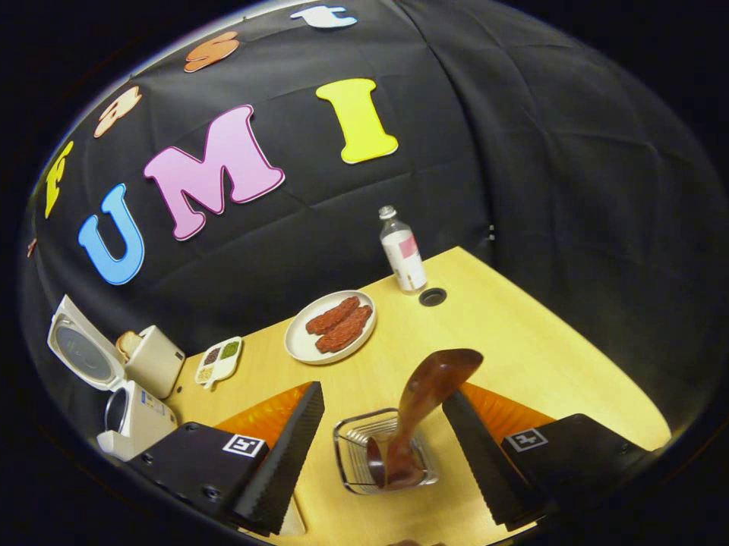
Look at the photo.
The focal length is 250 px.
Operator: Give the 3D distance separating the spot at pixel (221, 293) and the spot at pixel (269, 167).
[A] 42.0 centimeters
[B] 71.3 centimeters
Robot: [A]
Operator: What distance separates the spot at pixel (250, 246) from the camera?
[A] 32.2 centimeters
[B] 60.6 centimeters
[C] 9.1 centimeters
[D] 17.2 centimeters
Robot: [B]
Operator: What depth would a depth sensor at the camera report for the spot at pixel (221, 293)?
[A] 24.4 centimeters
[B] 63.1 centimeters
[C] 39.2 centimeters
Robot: [B]
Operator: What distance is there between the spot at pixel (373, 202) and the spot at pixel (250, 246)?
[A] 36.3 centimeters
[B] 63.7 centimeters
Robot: [A]
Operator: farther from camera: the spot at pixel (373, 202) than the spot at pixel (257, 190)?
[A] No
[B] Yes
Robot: [B]
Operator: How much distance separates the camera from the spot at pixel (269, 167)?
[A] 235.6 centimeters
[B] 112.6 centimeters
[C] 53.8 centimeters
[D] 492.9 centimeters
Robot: [C]
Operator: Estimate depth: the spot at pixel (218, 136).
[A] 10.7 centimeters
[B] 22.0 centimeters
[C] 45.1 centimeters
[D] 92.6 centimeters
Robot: [C]
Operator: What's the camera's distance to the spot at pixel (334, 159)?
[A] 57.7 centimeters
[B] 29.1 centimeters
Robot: [A]
